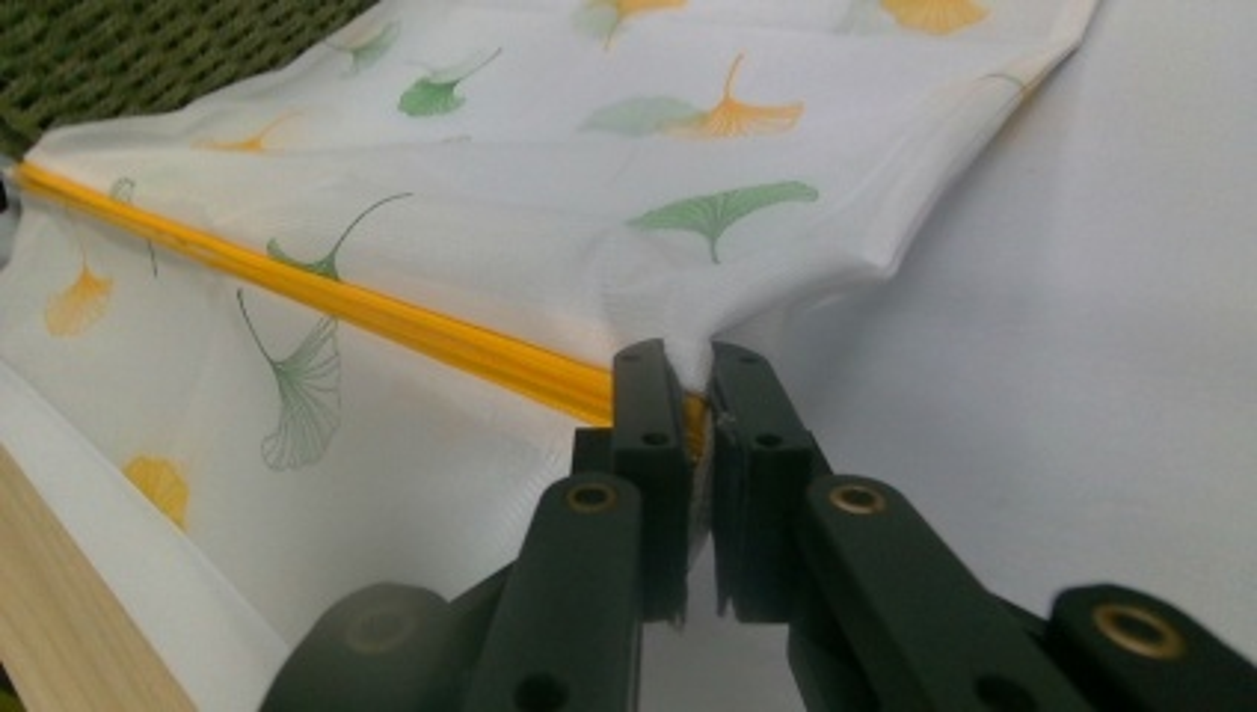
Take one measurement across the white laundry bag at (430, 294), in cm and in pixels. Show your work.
Actual size ≈ 39.3 cm
Edges: (81, 431), (1078, 41)
Size in pixels = √((1078 − 81)² + (431 − 41)²) = 1071 px
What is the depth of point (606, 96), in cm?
28.1
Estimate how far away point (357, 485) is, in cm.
18.2
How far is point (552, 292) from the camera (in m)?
0.16
